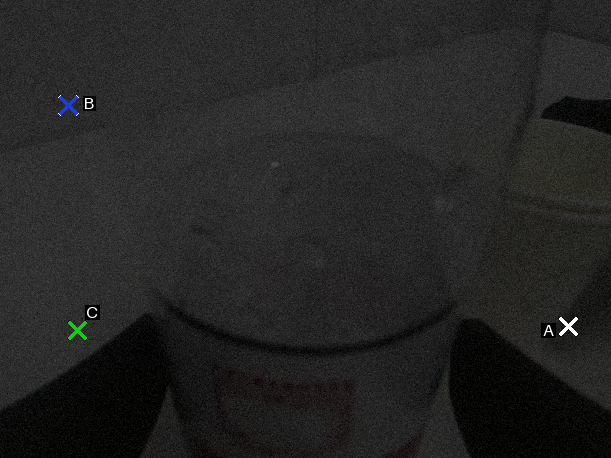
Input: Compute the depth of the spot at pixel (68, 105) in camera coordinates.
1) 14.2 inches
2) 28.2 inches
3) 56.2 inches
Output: 1
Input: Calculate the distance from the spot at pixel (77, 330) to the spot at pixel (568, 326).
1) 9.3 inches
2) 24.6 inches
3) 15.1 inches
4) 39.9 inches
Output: 1
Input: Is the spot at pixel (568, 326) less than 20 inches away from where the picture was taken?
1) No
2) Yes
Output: 2
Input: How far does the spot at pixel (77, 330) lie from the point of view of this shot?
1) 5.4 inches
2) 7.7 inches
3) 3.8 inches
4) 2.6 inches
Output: 2
